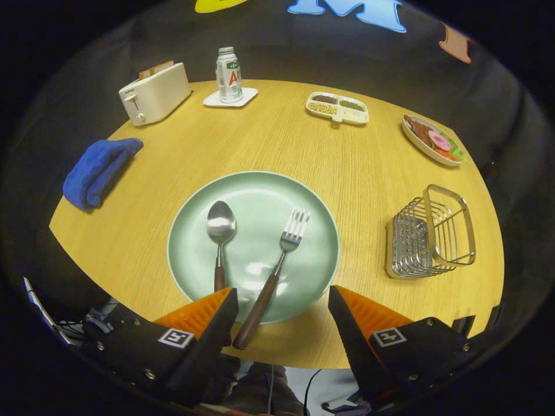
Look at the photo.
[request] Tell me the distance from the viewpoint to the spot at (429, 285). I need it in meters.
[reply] About 0.202 meters
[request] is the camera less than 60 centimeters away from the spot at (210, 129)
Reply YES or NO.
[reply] YES
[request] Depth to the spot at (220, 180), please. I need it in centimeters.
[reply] About 25.0 centimeters
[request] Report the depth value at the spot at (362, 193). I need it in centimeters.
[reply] About 28.2 centimeters
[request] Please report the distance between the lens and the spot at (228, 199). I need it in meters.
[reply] About 0.254 meters
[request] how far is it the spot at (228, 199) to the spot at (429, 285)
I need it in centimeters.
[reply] About 33.1 centimeters
